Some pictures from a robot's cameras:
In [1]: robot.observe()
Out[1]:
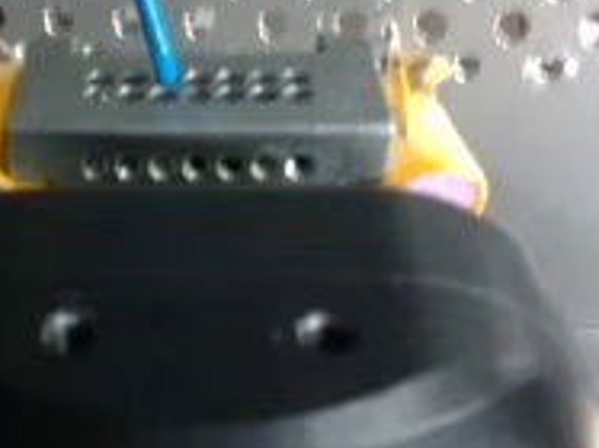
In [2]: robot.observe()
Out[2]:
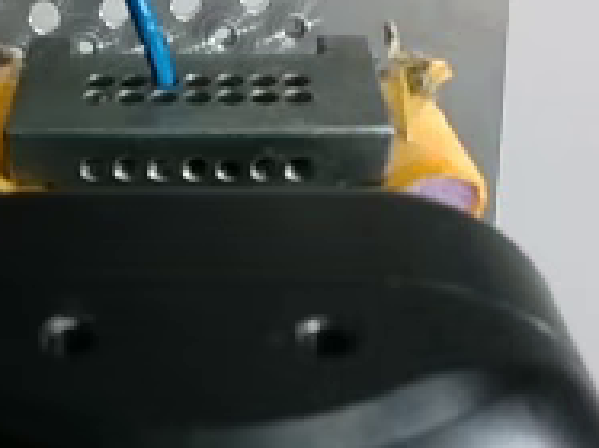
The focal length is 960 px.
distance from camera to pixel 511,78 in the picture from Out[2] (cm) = 35.9
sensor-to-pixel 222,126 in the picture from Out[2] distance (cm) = 11.5
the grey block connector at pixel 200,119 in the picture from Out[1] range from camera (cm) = 11.9
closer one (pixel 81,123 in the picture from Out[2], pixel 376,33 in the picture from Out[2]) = pixel 81,123 in the picture from Out[2]
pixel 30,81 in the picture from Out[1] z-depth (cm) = 12.5
